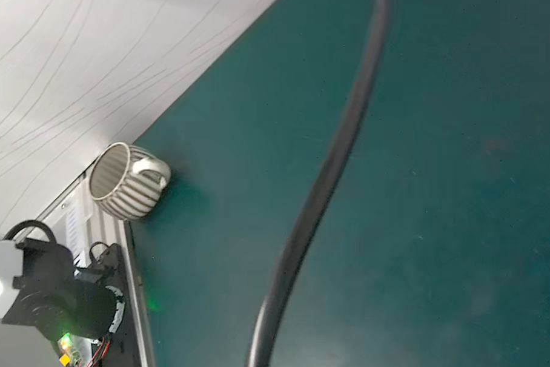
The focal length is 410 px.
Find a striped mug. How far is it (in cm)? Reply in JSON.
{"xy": [129, 174], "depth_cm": 56.0}
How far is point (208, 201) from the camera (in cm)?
54.9
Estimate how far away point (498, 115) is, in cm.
37.0
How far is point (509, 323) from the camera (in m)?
0.301
